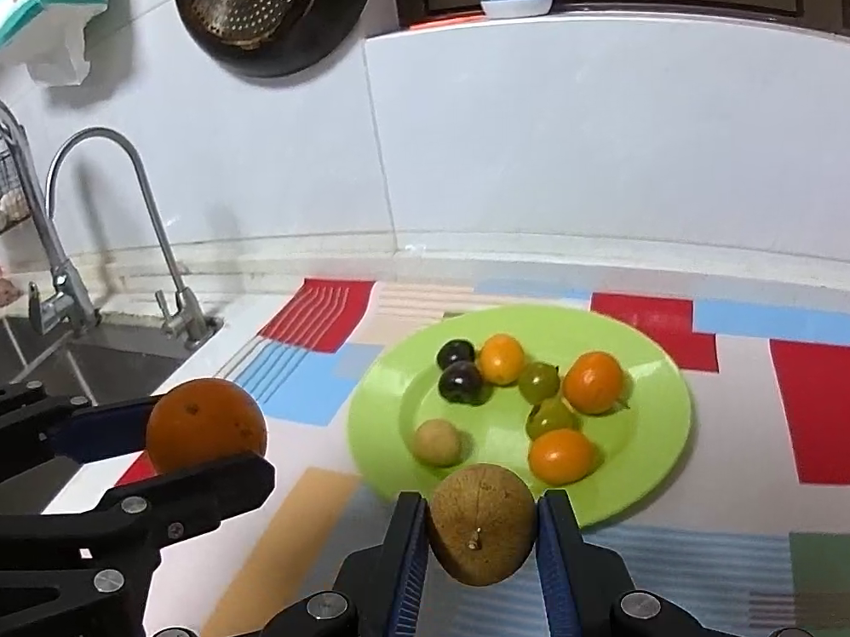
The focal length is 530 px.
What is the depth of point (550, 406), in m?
0.303
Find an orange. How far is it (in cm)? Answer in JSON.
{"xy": [201, 419], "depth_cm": 13.6}
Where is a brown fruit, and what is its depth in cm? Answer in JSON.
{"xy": [480, 526], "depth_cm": 10.1}
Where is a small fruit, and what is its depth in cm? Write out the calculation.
Location: (560, 457)
Opposite edges: (529, 467), (594, 446)
Size in the image = √((594 - 529)² + (467 - 446)²) = 68 px
Actual size ≈ 3.7 cm
Depth = focal length · actual size / size in the image = 530 · 3.7 / 68 = 28.8 cm
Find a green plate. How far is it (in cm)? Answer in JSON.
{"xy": [641, 439], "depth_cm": 29.5}
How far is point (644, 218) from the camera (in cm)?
40.2
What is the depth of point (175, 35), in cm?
39.7
